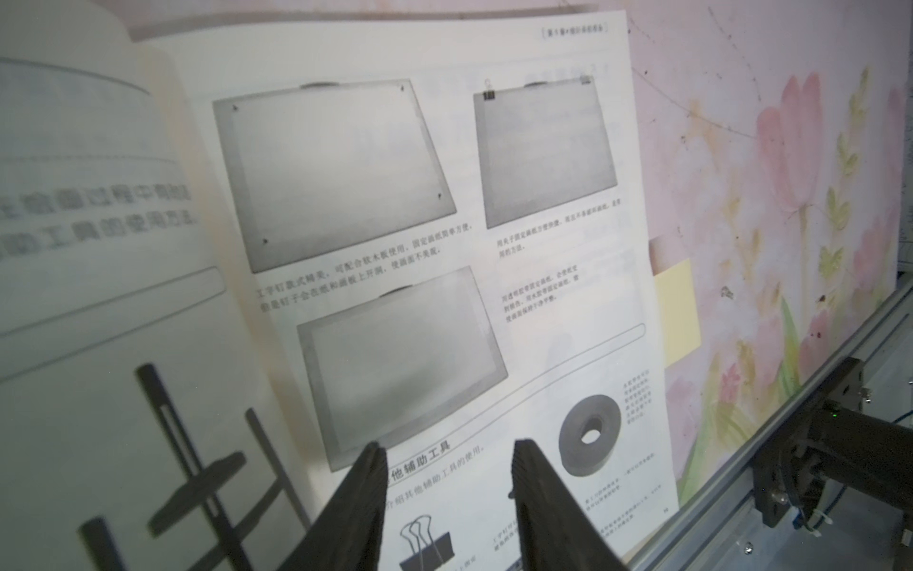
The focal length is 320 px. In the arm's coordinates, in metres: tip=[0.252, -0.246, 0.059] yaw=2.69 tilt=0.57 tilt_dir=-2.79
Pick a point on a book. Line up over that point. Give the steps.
Book: at (325, 222)
Where the gripper would land: (419, 413)
Offset right in the picture ≈ -0.032 m
Offset up in the picture ≈ 0.068 m
Picture right, in the arm's axes = (cos(yaw), sin(yaw)) = (cos(2.69), sin(2.69)) = (-0.900, 0.436)
Picture up, in the arm's axes = (-sin(yaw), cos(yaw)) = (-0.436, -0.900)
Move = offset right × picture right + offset up × picture up = -0.032 × (-0.900, 0.436) + 0.068 × (-0.436, -0.900) = (-0.001, -0.075) m
Goal = tip + move = (0.252, -0.246) + (-0.001, -0.075) = (0.251, -0.321) m
Distance to move = √((-0.001)² + (-0.075)²) = 0.075 m
Lined up before the move (within 0.02 m)? 0.075 ≥ 0.02, so no
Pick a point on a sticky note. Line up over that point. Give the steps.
Sticky note: at (673, 280)
Where the gripper would land: (419, 413)
Offset right in the picture ≈ 0.164 m
Offset up in the picture ≈ 0.043 m
Picture right, in the arm's axes = (cos(yaw), sin(yaw)) = (cos(2.69), sin(2.69)) = (-0.900, 0.436)
Picture up, in the arm's axes = (-sin(yaw), cos(yaw)) = (-0.436, -0.900)
Move = offset right × picture right + offset up × picture up = 0.164 × (-0.900, 0.436) + 0.043 × (-0.436, -0.900) = (-0.166, 0.033) m
Goal = tip + move = (0.252, -0.246) + (-0.166, 0.033) = (0.086, -0.213) m
Distance to move = √((-0.166)² + 0.033²) = 0.169 m
Lined up before the move (within 0.02 m)? 0.169 ≥ 0.02, so no
